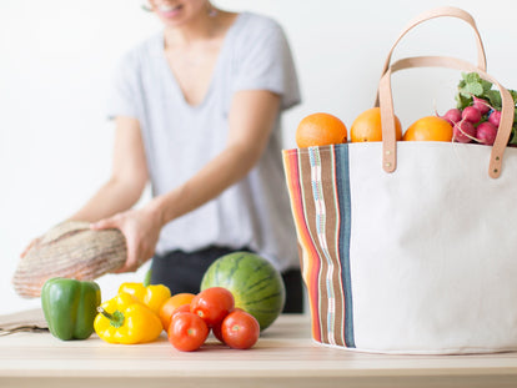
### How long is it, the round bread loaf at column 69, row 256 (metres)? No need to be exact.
0.2

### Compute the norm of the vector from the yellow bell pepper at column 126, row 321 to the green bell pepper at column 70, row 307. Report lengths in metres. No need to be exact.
0.1

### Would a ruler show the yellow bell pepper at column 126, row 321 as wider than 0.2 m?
no

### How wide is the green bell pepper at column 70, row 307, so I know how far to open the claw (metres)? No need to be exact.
0.1

